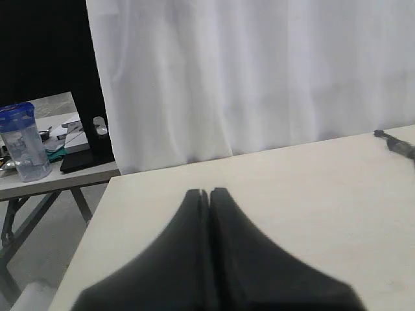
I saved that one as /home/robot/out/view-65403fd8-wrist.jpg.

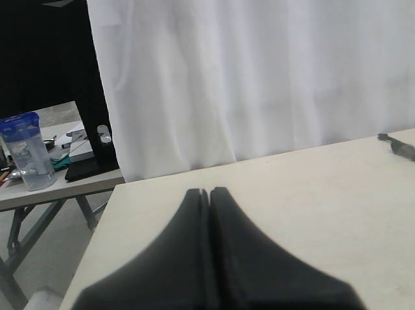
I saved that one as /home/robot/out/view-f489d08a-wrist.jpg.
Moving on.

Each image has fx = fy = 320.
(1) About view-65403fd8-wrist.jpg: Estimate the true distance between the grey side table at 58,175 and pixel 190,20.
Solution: 476mm
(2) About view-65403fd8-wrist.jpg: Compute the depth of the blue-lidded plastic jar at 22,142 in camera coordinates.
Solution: 743mm
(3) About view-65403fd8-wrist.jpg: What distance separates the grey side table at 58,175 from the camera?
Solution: 765mm
